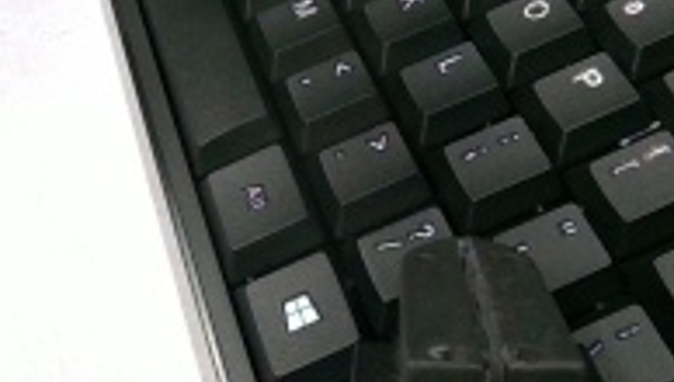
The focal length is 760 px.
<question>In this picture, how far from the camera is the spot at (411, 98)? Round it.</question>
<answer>13 centimetres.</answer>
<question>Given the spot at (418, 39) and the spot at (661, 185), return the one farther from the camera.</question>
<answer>The spot at (418, 39).</answer>
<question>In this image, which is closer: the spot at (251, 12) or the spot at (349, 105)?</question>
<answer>The spot at (349, 105).</answer>
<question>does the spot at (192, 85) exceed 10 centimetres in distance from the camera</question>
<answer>Yes.</answer>
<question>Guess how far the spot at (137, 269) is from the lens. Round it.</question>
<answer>15 centimetres.</answer>
